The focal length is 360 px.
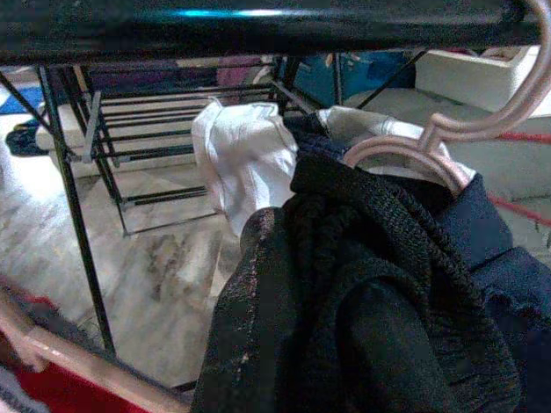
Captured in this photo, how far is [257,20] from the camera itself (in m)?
0.105

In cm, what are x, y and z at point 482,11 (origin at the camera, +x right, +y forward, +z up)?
(7.5, 12.7, 7.1)

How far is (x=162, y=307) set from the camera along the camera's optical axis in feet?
3.016

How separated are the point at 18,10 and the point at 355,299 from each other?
0.106m

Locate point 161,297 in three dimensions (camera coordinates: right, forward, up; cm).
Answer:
(-30.3, 94.4, -24.1)

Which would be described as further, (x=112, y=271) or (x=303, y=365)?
(x=112, y=271)

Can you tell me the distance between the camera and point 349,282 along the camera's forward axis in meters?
0.061

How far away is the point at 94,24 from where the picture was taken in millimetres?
95

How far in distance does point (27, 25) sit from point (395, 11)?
4.29 inches

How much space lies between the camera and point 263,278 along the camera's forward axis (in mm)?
65

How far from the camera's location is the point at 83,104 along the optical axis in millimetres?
786

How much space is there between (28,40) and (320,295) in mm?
99

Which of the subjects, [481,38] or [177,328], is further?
[177,328]

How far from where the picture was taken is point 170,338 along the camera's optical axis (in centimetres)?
86.0

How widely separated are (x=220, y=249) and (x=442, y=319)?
1.027 metres

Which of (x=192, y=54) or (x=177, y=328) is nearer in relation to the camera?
(x=192, y=54)

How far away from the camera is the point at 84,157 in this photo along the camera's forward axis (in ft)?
2.065
